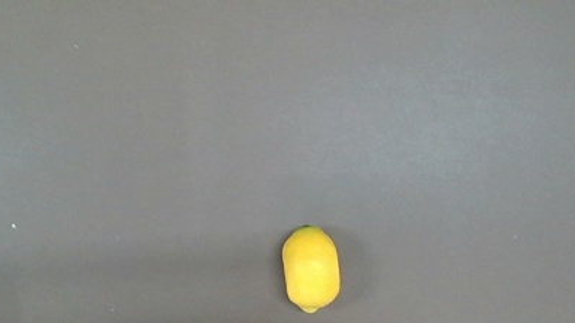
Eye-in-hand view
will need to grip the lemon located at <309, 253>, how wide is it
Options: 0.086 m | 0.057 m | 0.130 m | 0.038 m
0.057 m

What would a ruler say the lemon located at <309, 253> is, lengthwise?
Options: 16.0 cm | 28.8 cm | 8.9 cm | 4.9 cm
8.9 cm

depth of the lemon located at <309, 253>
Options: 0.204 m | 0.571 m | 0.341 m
0.571 m

